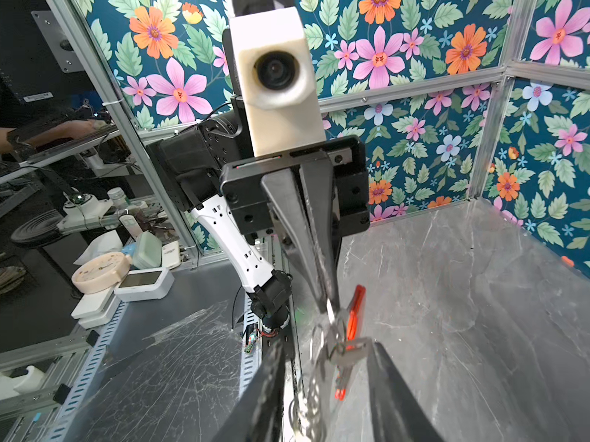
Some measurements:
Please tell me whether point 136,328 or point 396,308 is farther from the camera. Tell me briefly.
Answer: That's point 136,328.
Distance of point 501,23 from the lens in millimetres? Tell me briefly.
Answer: Roughly 585mm from the viewpoint.
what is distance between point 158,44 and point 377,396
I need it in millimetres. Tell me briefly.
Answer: About 718mm, straight-line.
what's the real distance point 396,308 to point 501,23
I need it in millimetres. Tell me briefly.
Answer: It's about 761mm.
